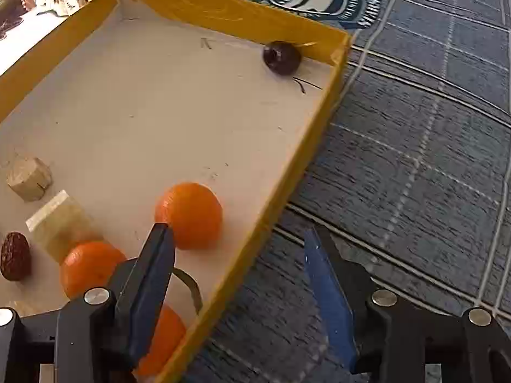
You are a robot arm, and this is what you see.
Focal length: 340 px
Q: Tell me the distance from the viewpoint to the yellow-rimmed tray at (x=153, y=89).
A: I'd say 9.8 in.
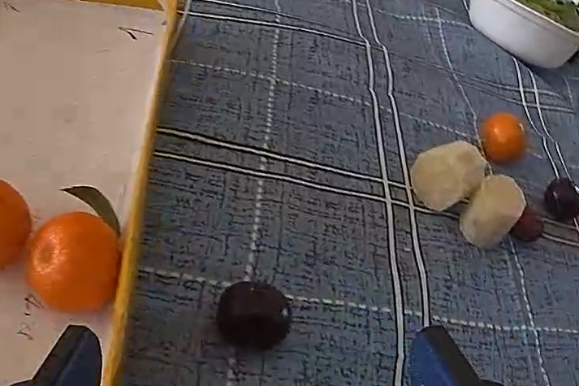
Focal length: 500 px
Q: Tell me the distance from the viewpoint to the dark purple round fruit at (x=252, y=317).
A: I'd say 7.1 in.
